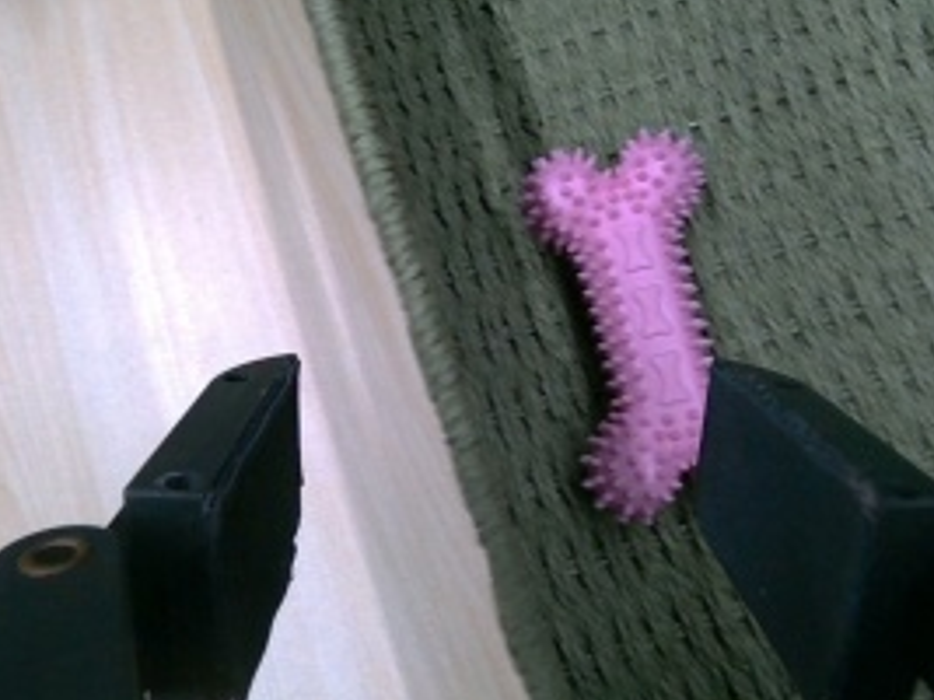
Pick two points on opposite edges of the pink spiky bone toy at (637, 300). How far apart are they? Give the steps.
Actual size ≈ 10.1 cm
Endpoints: (610, 165), (676, 494)
Size in pixels = √((676 − 610)² + (494 − 165)²) = 336 px
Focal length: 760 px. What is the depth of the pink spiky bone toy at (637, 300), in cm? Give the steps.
Distance from the camera = focal length × actual size ÷ size in pixels = 760 × 10.1 ÷ 336 = 22.8 cm
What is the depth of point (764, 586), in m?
0.085
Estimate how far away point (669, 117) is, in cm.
26.4
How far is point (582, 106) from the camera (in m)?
0.268
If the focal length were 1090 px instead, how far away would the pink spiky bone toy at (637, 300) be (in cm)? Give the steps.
Distance from the camera = focal length × actual size ÷ size in pixels = 1090 × 10.1 ÷ 336 = 32.8 cm
